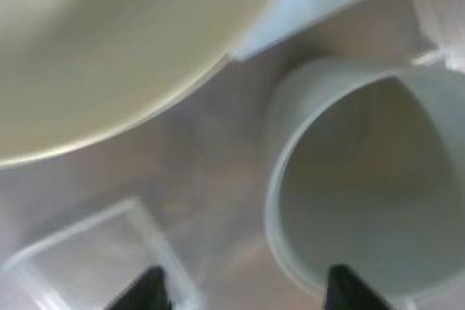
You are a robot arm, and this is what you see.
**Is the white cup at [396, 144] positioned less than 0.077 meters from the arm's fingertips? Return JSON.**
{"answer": false}

